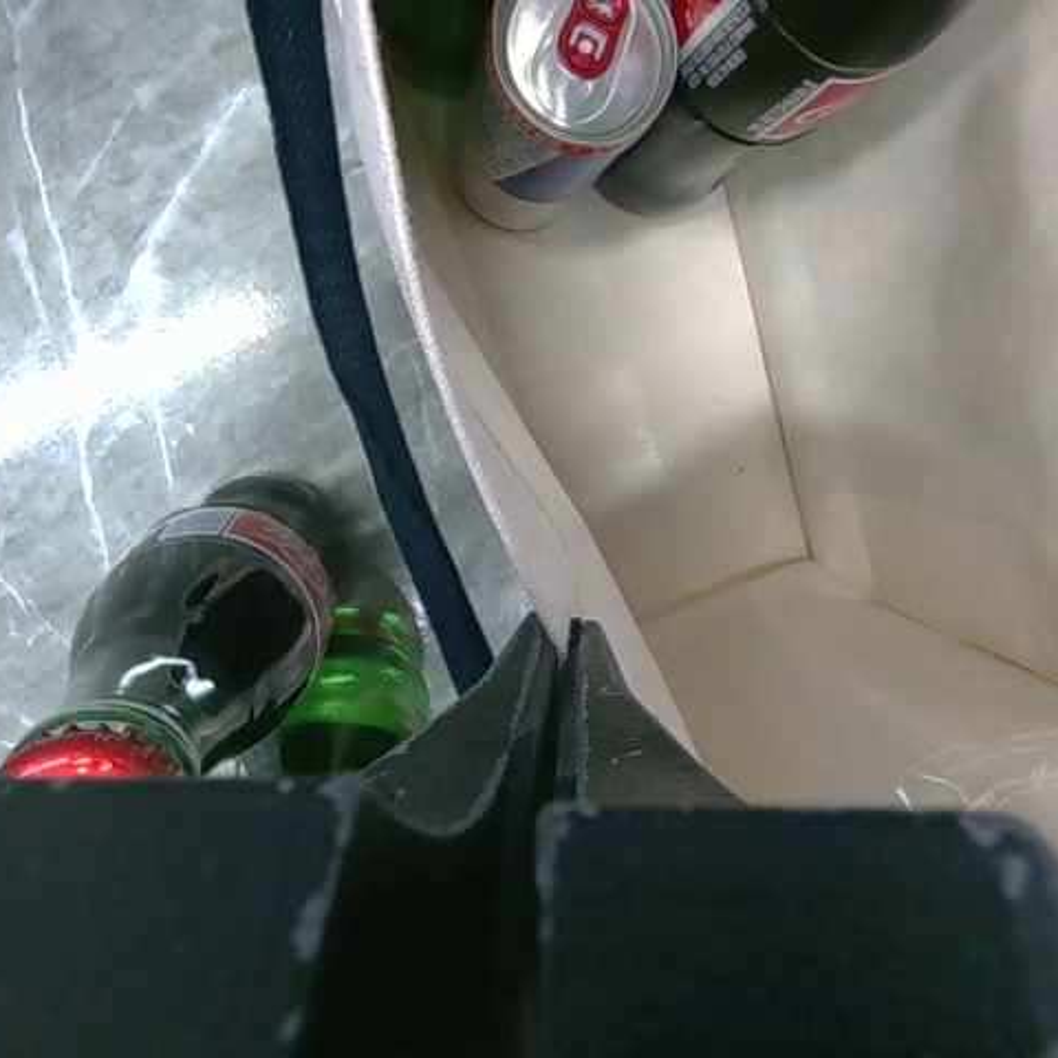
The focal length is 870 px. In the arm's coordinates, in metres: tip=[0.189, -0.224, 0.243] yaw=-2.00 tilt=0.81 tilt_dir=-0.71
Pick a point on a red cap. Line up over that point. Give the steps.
Red cap: at (69, 754)
Spot straight below the gripper: (439, 515)
Error right in the picture ≈ -0.076 m
Error up in the picture ≈ -0.013 m
Picture right, in the arm's axes = (cos(yaw), sin(yaw)) = (cos(-2.00), sin(-2.00)) = (-0.416, -0.909)
Picture up, in the arm's axes = (-sin(yaw), cos(yaw)) = (0.909, -0.416)
Move = error right * picture right + error up * picture up = -0.076 * (-0.416, -0.909) + (-0.013) * (0.909, -0.416) = (0.020, 0.074) m
Target = tip + move = (0.189, -0.224) + (0.020, 0.074) = (0.209, -0.150) m
Length of the move = sqrt(0.020^2 + 0.074^2) = 0.077 m
Already lined up (within 0.02 m)? 0.077 >= 0.02, so no
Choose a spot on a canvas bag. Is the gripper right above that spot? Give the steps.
Canvas bag: at (907, 450)
Spot straight below the gripper: (439, 515)
Error right in the picture ≈ 0.162 m
Error up in the picture ≈ 0.030 m
Picture right, in the arm's axes = (cos(yaw), sin(yaw)) = (cos(-2.00), sin(-2.00)) = (-0.416, -0.909)
Picture up, in the arm's axes = (-sin(yaw), cos(yaw)) = (0.909, -0.416)
Move = error right * picture right + error up * picture up = 0.162 * (-0.416, -0.909) + 0.030 * (0.909, -0.416) = (-0.040, -0.160) m
Target = tip + move = (0.189, -0.224) + (-0.040, -0.160) = (0.149, -0.384) m
Length of the move = sqrt((-0.040)^2 + (-0.160)^2) = 0.165 m
Lined up (within 0.02 m)? 0.165 >= 0.02, so no
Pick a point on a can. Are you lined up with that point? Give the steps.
Can: at (578, 71)
Spot straight below the gripper: (439, 515)
Error right in the picture ≈ 0.024 m
Error up in the picture ≈ 0.132 m
Picture right, in the arm's axes = (cos(yaw), sin(yaw)) = (cos(-2.00), sin(-2.00)) = (-0.416, -0.909)
Picture up, in the arm's axes = (-sin(yaw), cos(yaw)) = (0.909, -0.416)
Move = error right * picture right + error up * picture up = 0.024 * (-0.416, -0.909) + 0.132 * (0.909, -0.416) = (0.110, -0.077) m
Target = tip + move = (0.189, -0.224) + (0.110, -0.077) = (0.299, -0.301) m
Length of the move = sqrt(0.110^2 + (-0.077)^2) = 0.134 m
Lined up (within 0.02 m)? 0.134 >= 0.02, so no
